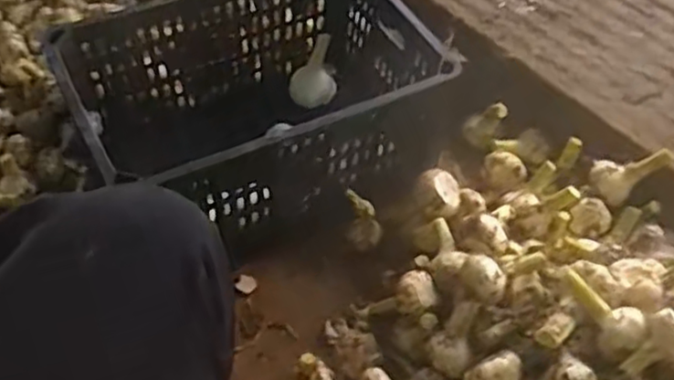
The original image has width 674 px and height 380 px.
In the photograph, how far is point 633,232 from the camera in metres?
0.930

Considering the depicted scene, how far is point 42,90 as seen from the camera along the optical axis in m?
1.047

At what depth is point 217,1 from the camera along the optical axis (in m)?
1.005

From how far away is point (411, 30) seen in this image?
38.29 inches

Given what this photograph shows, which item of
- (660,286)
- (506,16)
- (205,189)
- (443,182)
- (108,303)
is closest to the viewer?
(108,303)

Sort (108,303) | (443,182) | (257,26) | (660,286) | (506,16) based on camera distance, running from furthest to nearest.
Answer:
(506,16) → (257,26) → (443,182) → (660,286) → (108,303)

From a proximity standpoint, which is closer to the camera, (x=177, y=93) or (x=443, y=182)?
(x=443, y=182)

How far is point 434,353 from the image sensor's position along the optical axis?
30.87 inches

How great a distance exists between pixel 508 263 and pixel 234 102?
1.813 feet

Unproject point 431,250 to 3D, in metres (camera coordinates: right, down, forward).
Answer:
(0.128, 0.082, 0.917)

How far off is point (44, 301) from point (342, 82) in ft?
2.632

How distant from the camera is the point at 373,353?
80.7 cm

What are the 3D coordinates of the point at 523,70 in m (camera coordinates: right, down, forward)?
(0.289, -0.185, 1.048)

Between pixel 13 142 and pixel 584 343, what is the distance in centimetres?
83.0

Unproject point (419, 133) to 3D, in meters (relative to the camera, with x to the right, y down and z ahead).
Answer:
(0.138, -0.094, 1.130)

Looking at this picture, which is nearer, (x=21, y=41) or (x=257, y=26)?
(x=257, y=26)

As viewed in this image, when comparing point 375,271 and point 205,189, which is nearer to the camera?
point 205,189

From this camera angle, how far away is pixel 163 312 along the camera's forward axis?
0.412 metres

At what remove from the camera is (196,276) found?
413mm

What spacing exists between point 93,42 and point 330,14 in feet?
1.211

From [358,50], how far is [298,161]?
0.337 meters

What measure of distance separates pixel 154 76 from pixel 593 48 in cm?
71.3

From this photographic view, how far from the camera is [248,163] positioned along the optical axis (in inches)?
31.88
